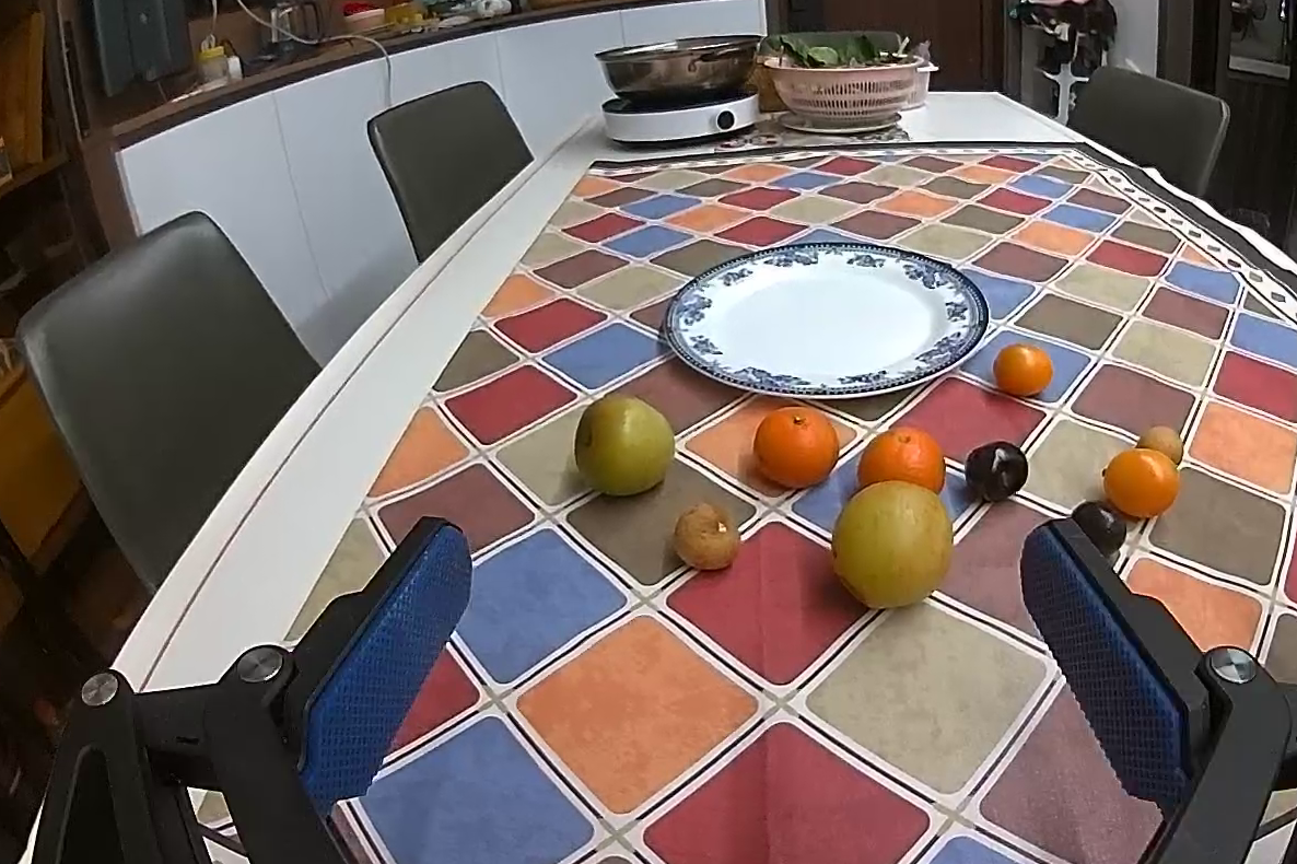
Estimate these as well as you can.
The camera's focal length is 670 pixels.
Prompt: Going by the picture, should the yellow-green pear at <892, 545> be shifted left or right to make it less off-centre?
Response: left

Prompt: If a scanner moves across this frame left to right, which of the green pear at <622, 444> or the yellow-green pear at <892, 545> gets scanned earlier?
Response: the green pear

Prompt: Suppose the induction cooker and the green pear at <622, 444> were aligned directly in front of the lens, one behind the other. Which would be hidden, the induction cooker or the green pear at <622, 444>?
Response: the induction cooker

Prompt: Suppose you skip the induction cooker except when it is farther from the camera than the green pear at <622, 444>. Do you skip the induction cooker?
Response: no

